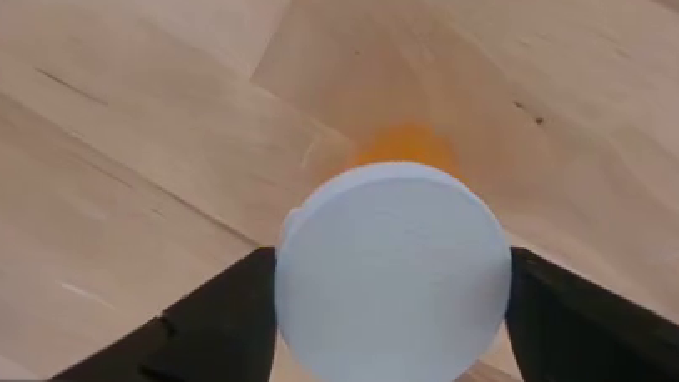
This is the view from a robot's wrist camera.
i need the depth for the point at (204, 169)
17.8cm
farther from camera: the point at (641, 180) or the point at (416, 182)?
the point at (641, 180)
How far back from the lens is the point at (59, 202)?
18.7cm
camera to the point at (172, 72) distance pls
17.2cm
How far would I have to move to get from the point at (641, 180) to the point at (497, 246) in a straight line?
9.0cm
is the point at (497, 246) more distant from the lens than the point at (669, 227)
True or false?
false
